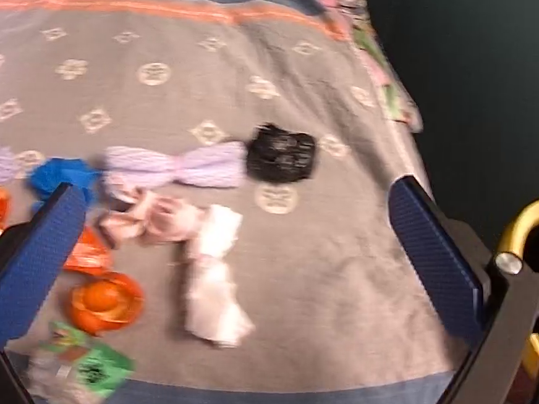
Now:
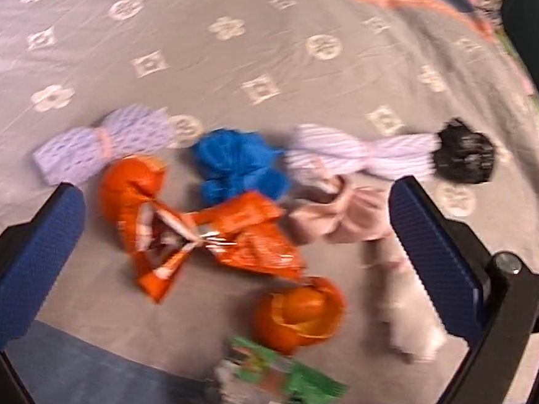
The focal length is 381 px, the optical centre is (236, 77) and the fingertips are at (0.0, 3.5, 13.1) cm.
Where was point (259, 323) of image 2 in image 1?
[69, 309]
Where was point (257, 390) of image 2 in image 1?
[57, 359]
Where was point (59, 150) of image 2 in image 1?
out of view
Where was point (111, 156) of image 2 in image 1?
out of view
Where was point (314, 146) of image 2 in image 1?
[121, 165]
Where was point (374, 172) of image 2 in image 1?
[186, 181]
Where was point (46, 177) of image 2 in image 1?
out of view
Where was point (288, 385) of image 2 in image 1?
[87, 358]
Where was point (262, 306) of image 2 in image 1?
[69, 296]
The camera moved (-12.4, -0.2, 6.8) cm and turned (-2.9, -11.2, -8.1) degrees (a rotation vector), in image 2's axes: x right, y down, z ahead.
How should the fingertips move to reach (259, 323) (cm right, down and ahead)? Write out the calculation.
Match in image 1: (69, 309)
Lens distortion: too large to triangulate
Depth ≈ 21.3 cm
Right of the camera ≈ 1.6 cm
Down from the camera ≈ 16.2 cm
From the fingertips = (right, down, depth) - fingertips = (1.6, 16.2, 21.3) - (0.0, 3.5, 13.1) = (1.6, 12.7, 8.2) cm
Would the fingertips close on that exact spot? no
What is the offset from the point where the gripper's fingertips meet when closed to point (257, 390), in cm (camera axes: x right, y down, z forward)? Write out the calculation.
Match in image 1: (57, 359)
Lens distortion: too large to triangulate
Depth ≈ 15.7 cm
Right of the camera ≈ 1.2 cm
Down from the camera ≈ 17.3 cm
From the fingertips = (right, down, depth) - fingertips = (1.2, 17.3, 15.7) - (0.0, 3.5, 13.1) = (1.2, 13.8, 2.6) cm
Would the fingertips close on that exact spot? no
